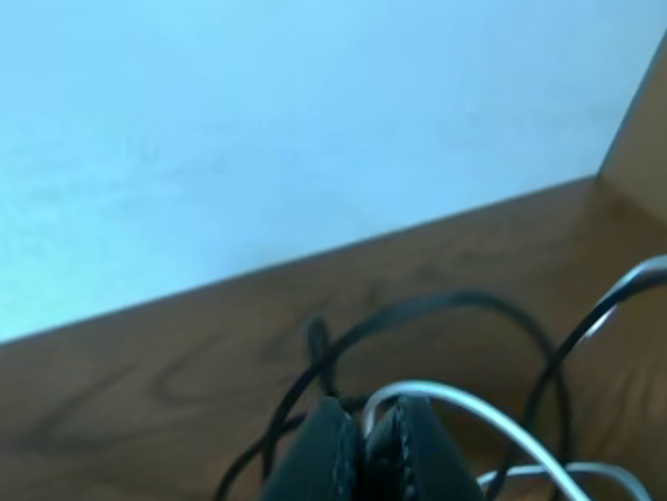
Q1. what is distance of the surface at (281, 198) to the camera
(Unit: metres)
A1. 0.636 m

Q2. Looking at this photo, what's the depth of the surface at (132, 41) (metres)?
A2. 0.451 m

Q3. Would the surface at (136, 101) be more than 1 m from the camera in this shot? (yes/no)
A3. no

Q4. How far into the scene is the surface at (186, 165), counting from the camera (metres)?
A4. 0.546 m

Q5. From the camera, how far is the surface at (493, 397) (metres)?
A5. 0.602 m

